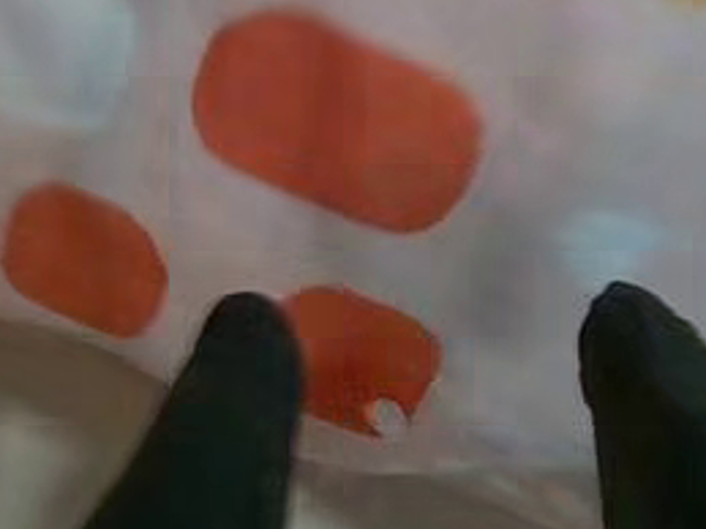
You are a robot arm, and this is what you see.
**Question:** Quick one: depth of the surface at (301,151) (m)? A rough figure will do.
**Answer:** Around 0.14 m

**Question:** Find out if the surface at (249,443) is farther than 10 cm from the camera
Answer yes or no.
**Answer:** No

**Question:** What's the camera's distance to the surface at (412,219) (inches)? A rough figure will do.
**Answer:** Around 6 in

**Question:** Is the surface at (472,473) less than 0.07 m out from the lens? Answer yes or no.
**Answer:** No

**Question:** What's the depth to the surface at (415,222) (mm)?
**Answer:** Around 145 mm

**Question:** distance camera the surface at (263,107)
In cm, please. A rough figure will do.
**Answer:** Around 14 cm

